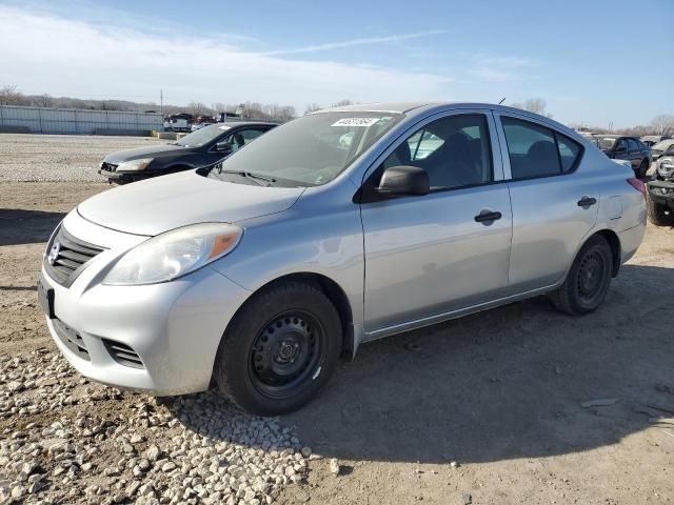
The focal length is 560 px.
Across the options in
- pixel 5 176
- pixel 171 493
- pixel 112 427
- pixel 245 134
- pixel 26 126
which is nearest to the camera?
pixel 171 493

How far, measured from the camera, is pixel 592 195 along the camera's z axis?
187 inches

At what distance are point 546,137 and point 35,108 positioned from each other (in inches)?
2844

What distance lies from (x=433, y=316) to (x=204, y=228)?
173 cm

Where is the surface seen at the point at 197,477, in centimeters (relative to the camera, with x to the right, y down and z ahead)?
(-67, 108, 270)

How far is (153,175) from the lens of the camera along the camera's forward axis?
31.5 ft

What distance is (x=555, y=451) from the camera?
3.05m

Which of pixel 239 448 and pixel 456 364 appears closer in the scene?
pixel 239 448

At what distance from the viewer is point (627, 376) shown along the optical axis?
157 inches

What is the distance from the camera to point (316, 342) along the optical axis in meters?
3.34

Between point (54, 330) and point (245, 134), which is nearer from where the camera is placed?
point (54, 330)

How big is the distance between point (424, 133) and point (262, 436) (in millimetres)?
2217

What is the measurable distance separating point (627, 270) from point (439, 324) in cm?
328

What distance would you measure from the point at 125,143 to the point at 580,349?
130ft

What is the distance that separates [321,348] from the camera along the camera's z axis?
11.0ft

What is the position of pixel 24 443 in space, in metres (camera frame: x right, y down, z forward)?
(-1.61, 0.98, 2.90)

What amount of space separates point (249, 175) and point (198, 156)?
631cm

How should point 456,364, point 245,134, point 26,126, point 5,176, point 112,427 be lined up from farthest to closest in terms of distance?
point 26,126 → point 5,176 → point 245,134 → point 456,364 → point 112,427

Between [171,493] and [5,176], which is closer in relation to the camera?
[171,493]

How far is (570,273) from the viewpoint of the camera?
486 centimetres

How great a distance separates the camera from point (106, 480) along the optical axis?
265 centimetres

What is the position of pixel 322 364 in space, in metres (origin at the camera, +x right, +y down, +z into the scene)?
(-0.08, 0.67, 3.36)

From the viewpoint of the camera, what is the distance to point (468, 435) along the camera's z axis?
3178 millimetres
